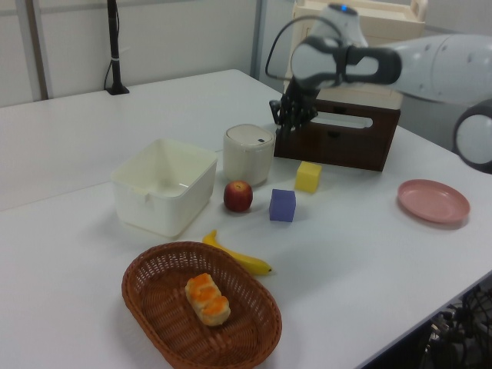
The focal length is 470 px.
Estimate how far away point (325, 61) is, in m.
0.87
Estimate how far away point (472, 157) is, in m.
0.65
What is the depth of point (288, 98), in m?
1.13
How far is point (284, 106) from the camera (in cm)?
114.1
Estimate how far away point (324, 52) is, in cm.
87.5
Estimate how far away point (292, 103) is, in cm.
113.7
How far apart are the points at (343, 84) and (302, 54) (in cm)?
11.3
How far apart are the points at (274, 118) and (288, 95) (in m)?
0.07
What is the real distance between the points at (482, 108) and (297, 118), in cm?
56.8
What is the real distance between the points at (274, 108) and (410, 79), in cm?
41.9
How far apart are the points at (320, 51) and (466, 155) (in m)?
0.35
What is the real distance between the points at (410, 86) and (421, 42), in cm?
7.1
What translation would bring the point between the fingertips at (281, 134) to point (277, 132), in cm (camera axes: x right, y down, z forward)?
-1.1, -0.4, -1.8
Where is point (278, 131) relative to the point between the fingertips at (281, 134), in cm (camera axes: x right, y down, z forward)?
-1.0, -0.8, -2.1
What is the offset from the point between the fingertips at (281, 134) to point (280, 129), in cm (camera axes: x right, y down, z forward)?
-0.4, -1.1, -3.0
